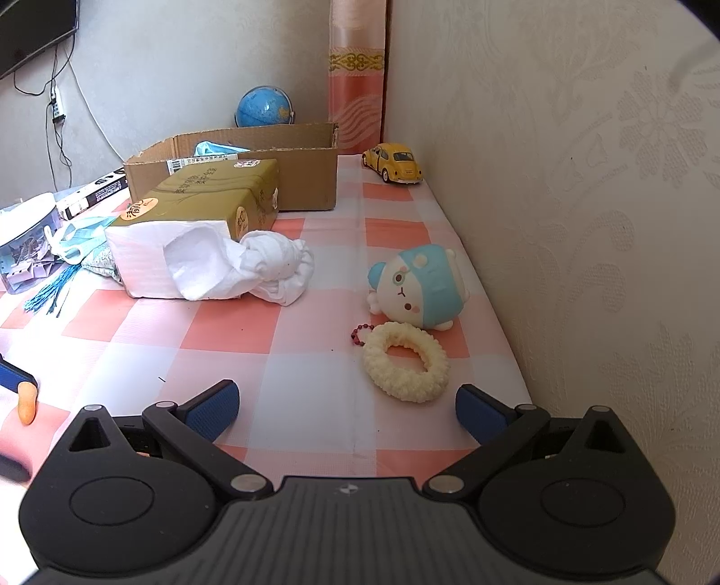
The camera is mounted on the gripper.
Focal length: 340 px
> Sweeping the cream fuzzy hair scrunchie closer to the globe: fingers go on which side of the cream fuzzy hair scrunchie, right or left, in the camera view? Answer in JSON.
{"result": "right"}
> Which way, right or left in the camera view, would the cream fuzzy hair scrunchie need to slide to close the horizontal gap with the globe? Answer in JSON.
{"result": "left"}
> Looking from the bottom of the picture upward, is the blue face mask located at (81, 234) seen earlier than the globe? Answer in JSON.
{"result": "yes"}
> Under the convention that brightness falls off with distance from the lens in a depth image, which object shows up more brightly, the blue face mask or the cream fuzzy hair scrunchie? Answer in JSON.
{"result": "the cream fuzzy hair scrunchie"}
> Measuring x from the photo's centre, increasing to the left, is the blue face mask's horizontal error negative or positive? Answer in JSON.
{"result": "positive"}
